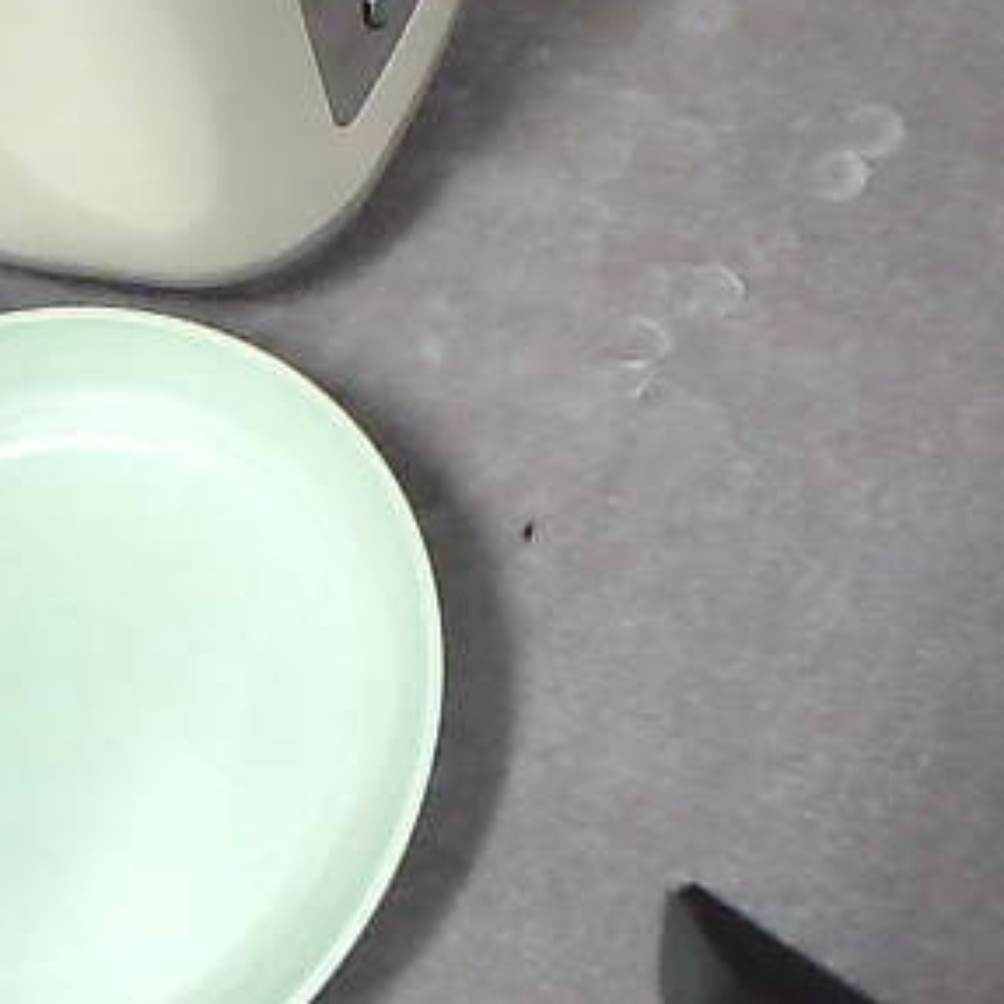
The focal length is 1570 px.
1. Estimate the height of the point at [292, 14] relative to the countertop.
8.5 cm.
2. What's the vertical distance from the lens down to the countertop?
31.9 cm.
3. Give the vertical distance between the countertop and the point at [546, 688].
0.0 cm.
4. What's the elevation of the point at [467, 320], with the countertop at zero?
0.0 cm.
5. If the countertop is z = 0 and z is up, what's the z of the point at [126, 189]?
5.5 cm.
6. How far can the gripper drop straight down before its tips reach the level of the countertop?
19.9 cm.
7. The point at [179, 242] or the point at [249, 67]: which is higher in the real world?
The point at [249, 67].
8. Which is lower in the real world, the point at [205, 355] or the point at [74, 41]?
The point at [205, 355].
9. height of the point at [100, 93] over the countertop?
8.6 cm.
